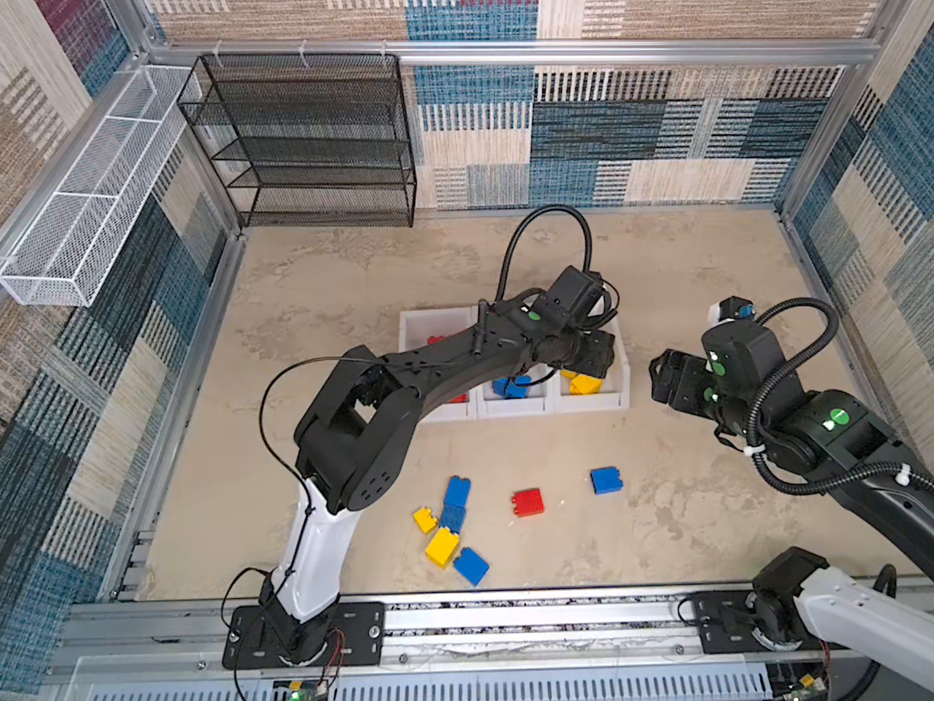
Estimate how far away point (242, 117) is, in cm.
106.3
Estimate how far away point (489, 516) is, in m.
0.841
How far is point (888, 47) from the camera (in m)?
0.948
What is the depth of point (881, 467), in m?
0.482
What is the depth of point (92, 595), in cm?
81.7
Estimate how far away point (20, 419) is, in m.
0.701
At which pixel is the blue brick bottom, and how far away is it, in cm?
(470, 563), 80.2 cm
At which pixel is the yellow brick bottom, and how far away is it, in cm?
(441, 550), 79.4 cm
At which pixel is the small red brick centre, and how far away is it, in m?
(524, 503), 0.850 m
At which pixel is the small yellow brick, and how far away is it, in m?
(425, 520), 0.831 m
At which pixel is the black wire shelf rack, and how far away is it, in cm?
(290, 139), 111.6 cm
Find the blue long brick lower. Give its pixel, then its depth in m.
(458, 489), 0.863 m
